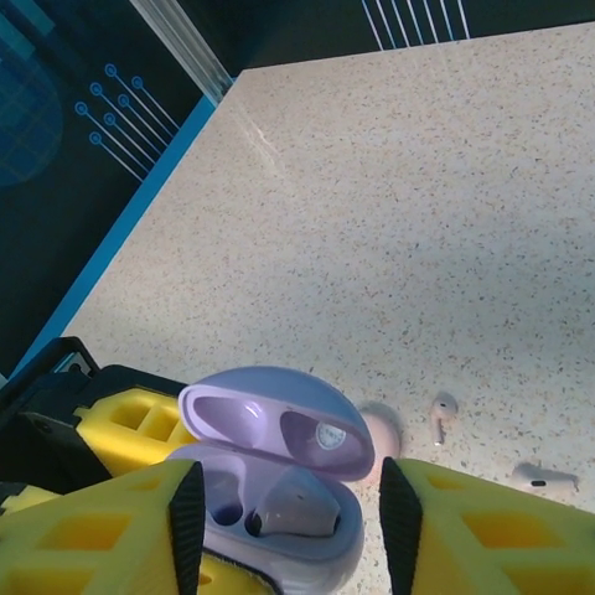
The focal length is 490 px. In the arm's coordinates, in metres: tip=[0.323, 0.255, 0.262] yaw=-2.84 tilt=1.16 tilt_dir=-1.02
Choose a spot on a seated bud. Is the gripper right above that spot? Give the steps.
Seated bud: at (305, 506)
Spot straight below the gripper: (321, 498)
Gap right in the image ≈ -0.003 m
Gap up in the image ≈ -0.001 m
Image right, in the arm's axes = (cos(yaw), sin(yaw)) = (cos(-2.84), sin(-2.84)) = (-0.955, -0.297)
Image up, in the arm's axes = (-sin(yaw), cos(yaw)) = (0.297, -0.955)
Move = gap right × image right + gap up × image up = -0.003 × (-0.955, -0.297) + (-0.001) × (0.297, -0.955) = (0.003, 0.002) m
Goal = tip + move = (0.323, 0.255) + (0.003, 0.002) = (0.326, 0.257) m
Distance to move = √(0.003² + 0.002²) = 0.004 m
Lined up (within 0.02 m)? 0.004 < 0.02, so yes
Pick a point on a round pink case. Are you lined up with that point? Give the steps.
Round pink case: at (384, 434)
Spot straight below the gripper: (321, 498)
Gap right in the image ≈ -0.055 m, ignoring height (the point only appears right of the landing spot because of the viewpoint)
Gap up in the image ≈ 0.099 m
Image right, in the arm's axes = (cos(yaw), sin(yaw)) = (cos(-2.84), sin(-2.84)) = (-0.955, -0.297)
Image up, in the arm's axes = (-sin(yaw), cos(yaw)) = (0.297, -0.955)
Move = gap right × image right + gap up × image up = -0.055 × (-0.955, -0.297) + 0.099 × (0.297, -0.955) = (0.082, -0.078) m
Goal = tip + move = (0.323, 0.255) + (0.082, -0.078) = (0.405, 0.177) m
Distance to move = √(0.082² + (-0.078)²) = 0.113 m
Lined up (within 0.02 m)? 0.113 ≥ 0.02, so no
